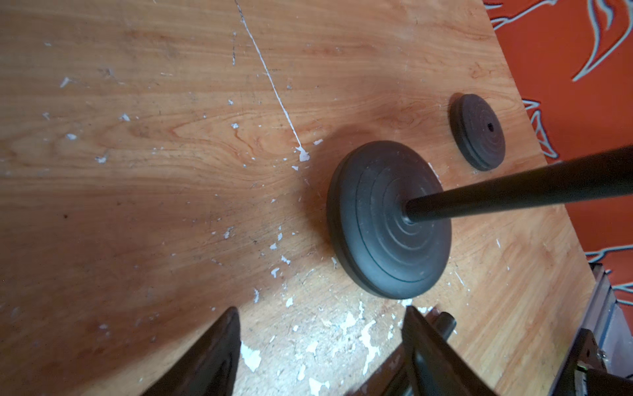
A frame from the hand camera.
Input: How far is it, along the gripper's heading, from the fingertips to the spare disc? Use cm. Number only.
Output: 24.5
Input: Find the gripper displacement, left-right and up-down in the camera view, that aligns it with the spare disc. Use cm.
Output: 22.0 to the right and 1.8 up
